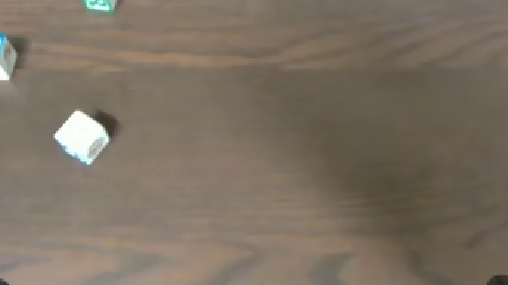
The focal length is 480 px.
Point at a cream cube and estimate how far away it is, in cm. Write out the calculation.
Pixel: (83, 136)
Endpoints: (65, 121), (100, 152)
Apparent span = √((100 - 65)² + (152 - 121)²) = 47 px
Actual span ≈ 3.8 cm
Distance = focal length · actual span / apparent span = 480 · 3.8 / 47 = 38.8 cm
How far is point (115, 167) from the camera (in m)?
0.42
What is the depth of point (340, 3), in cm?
50.4
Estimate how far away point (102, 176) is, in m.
0.42
